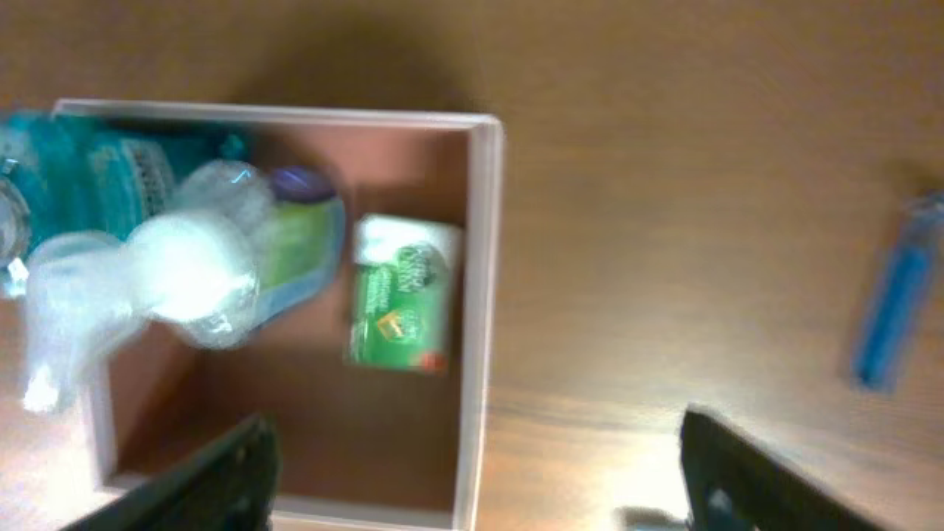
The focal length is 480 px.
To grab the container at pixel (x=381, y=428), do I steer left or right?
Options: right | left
left
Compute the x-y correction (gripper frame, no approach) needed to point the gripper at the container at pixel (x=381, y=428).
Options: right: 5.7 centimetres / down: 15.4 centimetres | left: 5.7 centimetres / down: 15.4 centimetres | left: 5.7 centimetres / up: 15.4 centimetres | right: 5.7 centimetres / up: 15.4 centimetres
left: 5.7 centimetres / down: 15.4 centimetres
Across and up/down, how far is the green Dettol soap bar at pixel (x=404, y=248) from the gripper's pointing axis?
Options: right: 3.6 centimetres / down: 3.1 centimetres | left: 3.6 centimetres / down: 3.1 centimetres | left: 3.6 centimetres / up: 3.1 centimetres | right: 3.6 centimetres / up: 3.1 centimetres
left: 3.6 centimetres / down: 3.1 centimetres
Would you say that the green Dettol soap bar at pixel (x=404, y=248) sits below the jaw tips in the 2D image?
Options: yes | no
no
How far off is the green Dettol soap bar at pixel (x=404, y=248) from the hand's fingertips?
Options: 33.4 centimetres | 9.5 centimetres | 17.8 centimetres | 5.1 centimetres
17.8 centimetres
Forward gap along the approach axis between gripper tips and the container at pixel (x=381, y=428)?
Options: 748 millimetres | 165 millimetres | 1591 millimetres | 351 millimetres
165 millimetres
